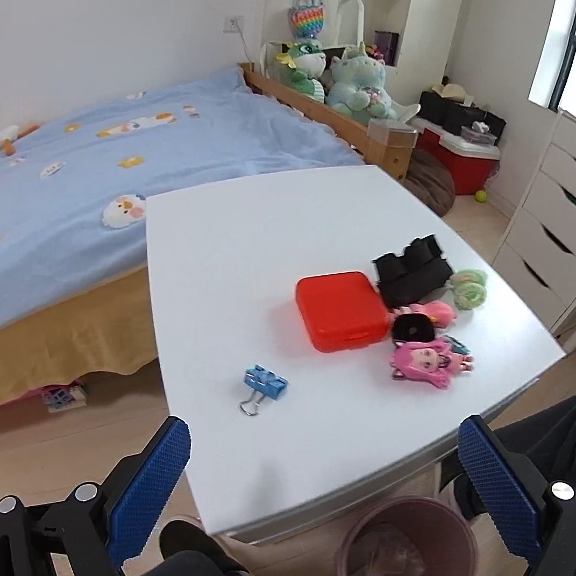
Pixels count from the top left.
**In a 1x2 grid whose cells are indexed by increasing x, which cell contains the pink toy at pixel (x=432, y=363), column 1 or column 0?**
column 1

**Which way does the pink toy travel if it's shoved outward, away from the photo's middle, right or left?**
right

